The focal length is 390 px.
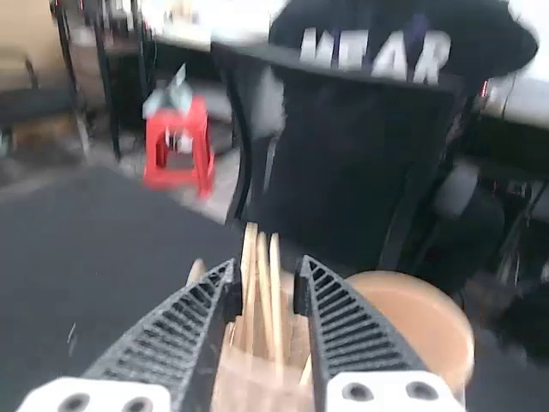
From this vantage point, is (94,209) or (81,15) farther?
(81,15)

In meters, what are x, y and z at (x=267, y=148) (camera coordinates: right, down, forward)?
(-0.005, -0.101, 0.756)

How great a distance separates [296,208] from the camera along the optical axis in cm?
79.6

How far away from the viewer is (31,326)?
40.2 cm

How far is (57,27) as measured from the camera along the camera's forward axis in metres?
1.992

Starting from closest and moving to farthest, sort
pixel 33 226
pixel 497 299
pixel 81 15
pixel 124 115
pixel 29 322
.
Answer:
1. pixel 29 322
2. pixel 33 226
3. pixel 497 299
4. pixel 81 15
5. pixel 124 115

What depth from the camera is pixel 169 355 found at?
0.087 m

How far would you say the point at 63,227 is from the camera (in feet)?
1.742

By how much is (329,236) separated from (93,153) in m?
1.759

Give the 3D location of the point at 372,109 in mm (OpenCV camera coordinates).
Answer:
(162, -142, 612)

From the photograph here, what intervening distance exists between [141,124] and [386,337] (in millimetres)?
2343

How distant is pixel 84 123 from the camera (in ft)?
5.993

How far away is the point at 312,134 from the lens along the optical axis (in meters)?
0.684

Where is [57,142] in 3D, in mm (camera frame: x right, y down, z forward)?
(-1191, -322, 2203)

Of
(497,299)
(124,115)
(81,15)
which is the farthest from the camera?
(124,115)

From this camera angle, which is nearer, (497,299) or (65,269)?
(65,269)

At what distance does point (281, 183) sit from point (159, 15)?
159.9 cm

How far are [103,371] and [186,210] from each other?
502 millimetres

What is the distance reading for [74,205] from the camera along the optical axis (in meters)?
0.572

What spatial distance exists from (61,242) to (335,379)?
516 mm

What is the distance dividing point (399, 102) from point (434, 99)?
0.160 feet

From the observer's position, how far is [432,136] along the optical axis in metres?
0.603

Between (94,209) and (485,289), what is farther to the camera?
(485,289)
